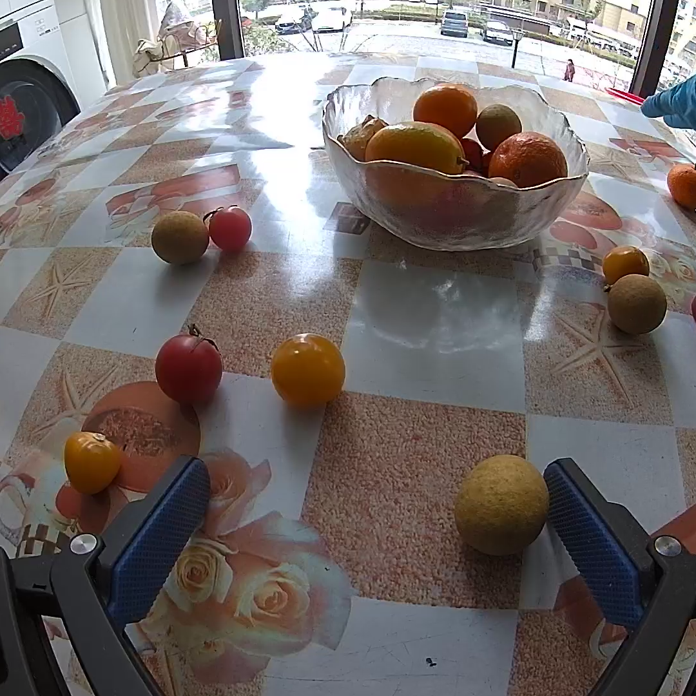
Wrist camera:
<question>Which direction, right or left as seen in the image, should the yellow tomato at column 307, row 366 be nudged to get it closer to the small red tomato at column 189, row 363?</question>
<answer>Left</answer>
<question>Turning the camera which way, right or left, would succeed in moving the tan round fruit at column 504, row 497 toward the centre of the frame?</question>
<answer>Right</answer>
<question>In a per-half count of items, which half's total, left or right, does the tan round fruit at column 504, row 497 not add to?</question>
<answer>Left</answer>
<question>Compared with panning left, does panning the camera right carry less or more chance of the small red tomato at column 189, row 363 blocking the middle of the view?</question>
<answer>Less</answer>
